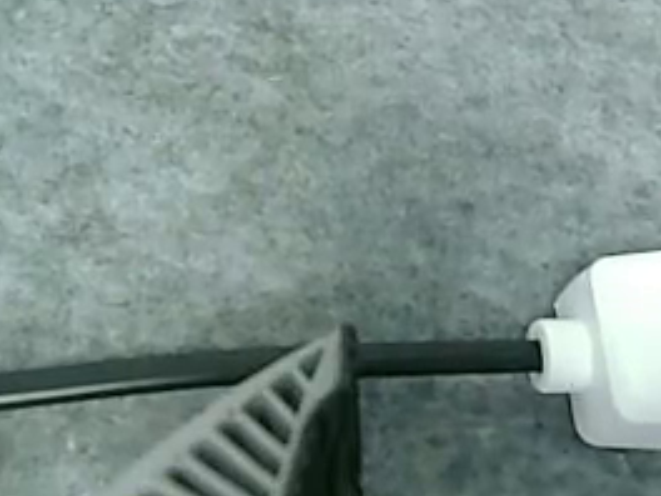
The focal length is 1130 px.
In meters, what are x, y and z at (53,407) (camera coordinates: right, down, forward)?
(-0.039, 0.023, 0.171)

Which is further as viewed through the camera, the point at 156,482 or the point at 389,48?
the point at 389,48

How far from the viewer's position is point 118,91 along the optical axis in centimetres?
19.4

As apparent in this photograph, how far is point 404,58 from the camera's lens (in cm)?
20.7

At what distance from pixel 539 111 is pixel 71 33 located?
0.277 ft

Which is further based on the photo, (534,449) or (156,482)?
(534,449)

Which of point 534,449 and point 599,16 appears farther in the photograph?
point 599,16

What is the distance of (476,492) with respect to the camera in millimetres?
177

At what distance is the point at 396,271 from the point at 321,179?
0.021m

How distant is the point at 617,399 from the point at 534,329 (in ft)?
0.060

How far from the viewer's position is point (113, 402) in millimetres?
173

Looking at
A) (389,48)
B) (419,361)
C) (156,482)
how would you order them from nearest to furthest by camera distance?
(156,482) → (419,361) → (389,48)

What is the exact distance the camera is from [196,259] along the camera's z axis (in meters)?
0.185

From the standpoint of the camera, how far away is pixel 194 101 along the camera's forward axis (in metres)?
0.196

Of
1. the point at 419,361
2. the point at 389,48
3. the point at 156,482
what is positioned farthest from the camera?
the point at 389,48

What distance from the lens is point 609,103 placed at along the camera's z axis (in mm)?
213

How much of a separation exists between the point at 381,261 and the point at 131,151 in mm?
45

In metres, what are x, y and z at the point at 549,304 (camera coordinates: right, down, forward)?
(0.038, 0.010, 0.193)

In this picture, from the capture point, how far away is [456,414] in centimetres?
18.2

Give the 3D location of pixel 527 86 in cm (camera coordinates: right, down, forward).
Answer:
(3.7, -3.1, 21.1)

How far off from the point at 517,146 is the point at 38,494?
98mm

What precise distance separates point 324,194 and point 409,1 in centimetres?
4.6

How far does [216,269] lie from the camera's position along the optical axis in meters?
0.184
